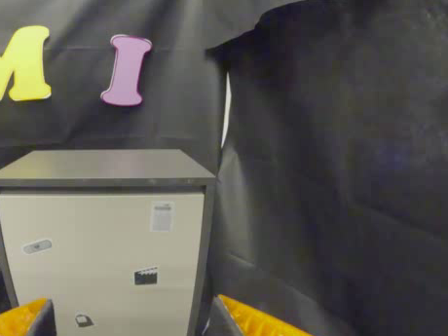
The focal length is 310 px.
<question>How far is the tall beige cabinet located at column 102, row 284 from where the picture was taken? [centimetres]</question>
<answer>around 48.6 centimeters</answer>
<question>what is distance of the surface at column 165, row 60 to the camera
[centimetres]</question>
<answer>around 106.4 centimeters</answer>
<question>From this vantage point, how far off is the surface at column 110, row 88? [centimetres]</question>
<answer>around 101.1 centimeters</answer>
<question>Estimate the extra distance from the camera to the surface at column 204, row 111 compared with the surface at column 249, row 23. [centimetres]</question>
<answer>around 33.5 centimeters</answer>
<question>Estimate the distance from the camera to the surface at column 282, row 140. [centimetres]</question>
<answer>around 84.4 centimeters</answer>
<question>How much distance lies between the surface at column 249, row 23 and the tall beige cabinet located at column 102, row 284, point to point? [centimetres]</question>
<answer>around 77.8 centimeters</answer>
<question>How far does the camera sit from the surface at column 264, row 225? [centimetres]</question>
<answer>around 95.5 centimeters</answer>
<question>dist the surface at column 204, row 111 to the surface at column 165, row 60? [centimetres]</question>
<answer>around 26.0 centimeters</answer>
